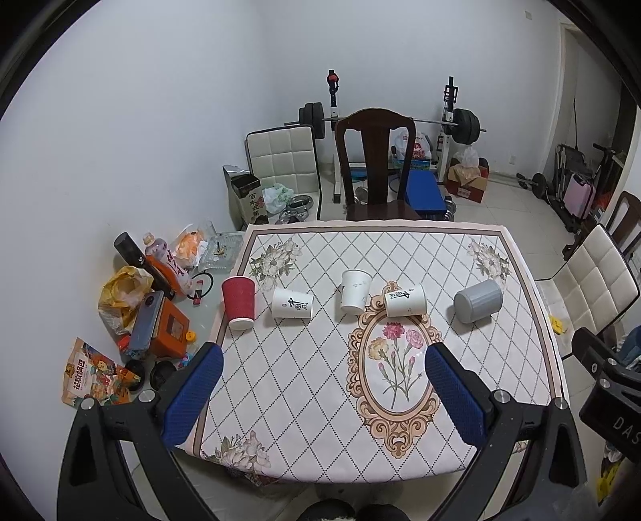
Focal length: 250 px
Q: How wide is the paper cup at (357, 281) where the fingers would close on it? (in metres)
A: 0.058 m
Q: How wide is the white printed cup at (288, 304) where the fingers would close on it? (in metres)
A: 0.057 m
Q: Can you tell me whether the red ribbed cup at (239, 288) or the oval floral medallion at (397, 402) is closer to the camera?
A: the oval floral medallion
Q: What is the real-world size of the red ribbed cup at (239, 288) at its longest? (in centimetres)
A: 12.5 cm
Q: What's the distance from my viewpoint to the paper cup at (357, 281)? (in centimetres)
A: 53.4 cm
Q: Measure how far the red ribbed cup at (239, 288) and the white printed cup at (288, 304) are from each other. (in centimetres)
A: 12.4 cm
